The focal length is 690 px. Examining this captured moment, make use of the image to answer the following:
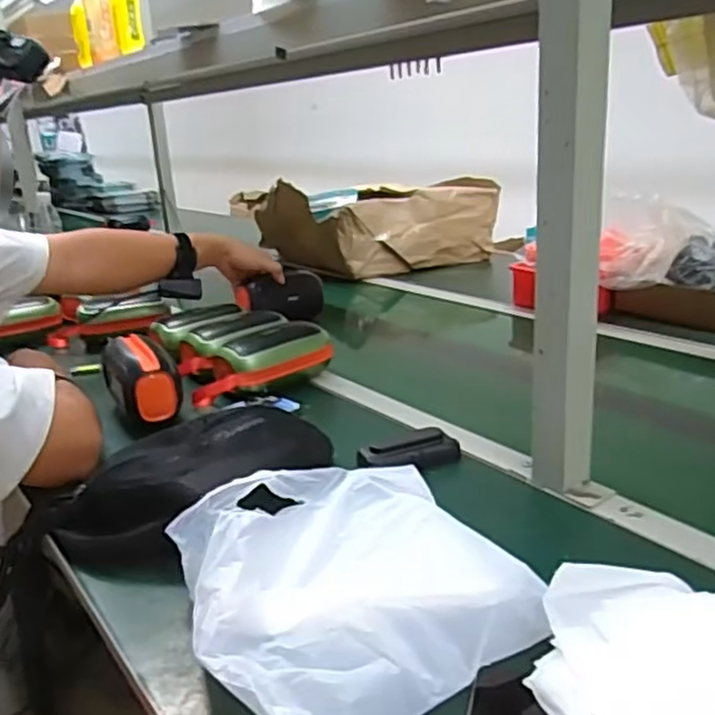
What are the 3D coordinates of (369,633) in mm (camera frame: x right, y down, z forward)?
(8, 182, 452)

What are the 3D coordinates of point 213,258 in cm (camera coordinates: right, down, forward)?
(-25.2, -17.2, 119.9)

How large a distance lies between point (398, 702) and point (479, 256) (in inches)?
56.54

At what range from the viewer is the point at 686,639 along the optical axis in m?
0.41

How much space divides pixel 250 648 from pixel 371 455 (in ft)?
0.95

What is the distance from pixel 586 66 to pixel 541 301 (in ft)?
0.64

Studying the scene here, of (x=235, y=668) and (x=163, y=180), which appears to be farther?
(x=163, y=180)

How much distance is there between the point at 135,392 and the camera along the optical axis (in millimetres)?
841

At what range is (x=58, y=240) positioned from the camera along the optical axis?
103.9 cm

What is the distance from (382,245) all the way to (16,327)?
807 mm

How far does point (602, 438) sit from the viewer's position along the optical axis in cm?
113.1

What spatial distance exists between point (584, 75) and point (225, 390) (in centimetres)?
59.0

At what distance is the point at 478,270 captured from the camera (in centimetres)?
171.7

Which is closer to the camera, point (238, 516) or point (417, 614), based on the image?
point (417, 614)

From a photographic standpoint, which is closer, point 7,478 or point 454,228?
point 7,478

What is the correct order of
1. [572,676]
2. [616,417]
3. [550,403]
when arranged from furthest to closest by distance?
[616,417] > [550,403] > [572,676]

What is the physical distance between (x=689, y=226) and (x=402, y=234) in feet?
2.24

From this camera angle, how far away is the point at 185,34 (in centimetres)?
117.9

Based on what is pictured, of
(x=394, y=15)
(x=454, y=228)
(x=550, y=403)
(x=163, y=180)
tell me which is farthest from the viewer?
(x=163, y=180)

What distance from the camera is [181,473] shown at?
0.64 meters

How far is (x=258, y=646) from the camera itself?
1.553 ft

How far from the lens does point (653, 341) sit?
3.477 feet

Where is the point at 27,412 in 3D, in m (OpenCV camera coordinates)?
(-0.325, 0.054, 0.676)
